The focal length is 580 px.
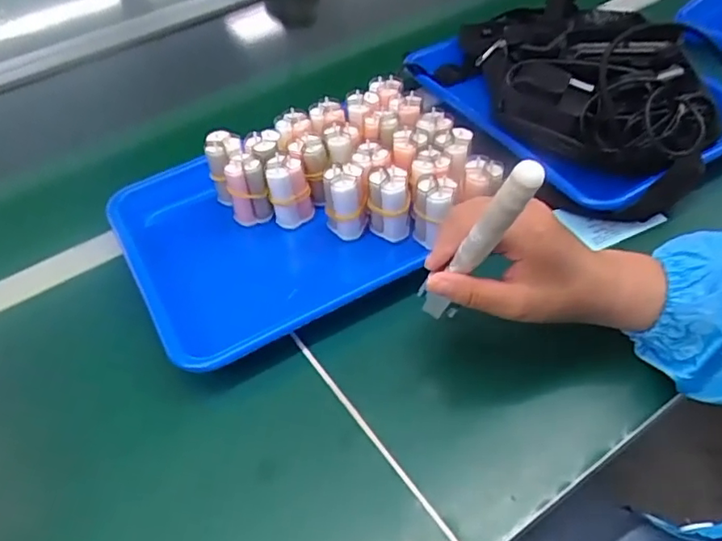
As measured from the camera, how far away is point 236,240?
0.56m

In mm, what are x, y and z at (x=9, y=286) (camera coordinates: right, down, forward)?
(-329, 15, 546)

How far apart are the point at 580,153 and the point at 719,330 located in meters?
0.22

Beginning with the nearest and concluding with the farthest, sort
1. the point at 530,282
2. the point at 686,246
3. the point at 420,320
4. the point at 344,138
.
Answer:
1. the point at 530,282
2. the point at 686,246
3. the point at 420,320
4. the point at 344,138

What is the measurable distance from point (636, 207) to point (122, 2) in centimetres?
134.5

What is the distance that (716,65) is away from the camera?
23.49 inches

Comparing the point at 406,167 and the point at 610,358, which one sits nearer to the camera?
the point at 610,358

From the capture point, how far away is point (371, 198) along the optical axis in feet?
1.64

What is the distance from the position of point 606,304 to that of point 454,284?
0.11m

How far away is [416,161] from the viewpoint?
506 millimetres

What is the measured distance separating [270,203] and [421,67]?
0.27m

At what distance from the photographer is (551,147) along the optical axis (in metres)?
0.55

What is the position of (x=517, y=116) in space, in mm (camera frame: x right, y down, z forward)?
(154, -151, 573)

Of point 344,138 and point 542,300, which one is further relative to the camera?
point 344,138

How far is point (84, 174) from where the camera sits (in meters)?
1.55

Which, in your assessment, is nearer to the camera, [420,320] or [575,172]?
[420,320]

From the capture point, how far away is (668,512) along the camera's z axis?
105.3cm

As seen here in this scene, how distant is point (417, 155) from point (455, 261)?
0.17 meters

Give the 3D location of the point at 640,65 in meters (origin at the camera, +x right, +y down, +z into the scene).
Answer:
(0.267, -0.196, 0.556)

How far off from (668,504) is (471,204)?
3.091ft

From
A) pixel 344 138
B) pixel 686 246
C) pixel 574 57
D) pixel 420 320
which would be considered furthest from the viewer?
pixel 574 57

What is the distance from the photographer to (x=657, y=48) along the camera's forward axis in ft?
1.89

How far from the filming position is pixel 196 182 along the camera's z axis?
0.59m
